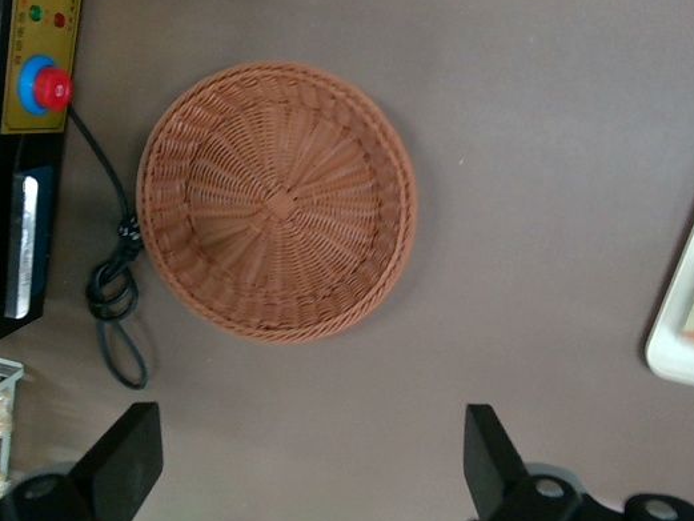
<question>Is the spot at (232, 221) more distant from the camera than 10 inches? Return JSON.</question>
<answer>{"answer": true}</answer>
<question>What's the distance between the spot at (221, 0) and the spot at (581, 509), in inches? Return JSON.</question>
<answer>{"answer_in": 22.5}</answer>
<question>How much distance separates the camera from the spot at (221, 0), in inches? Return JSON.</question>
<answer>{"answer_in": 21.2}</answer>
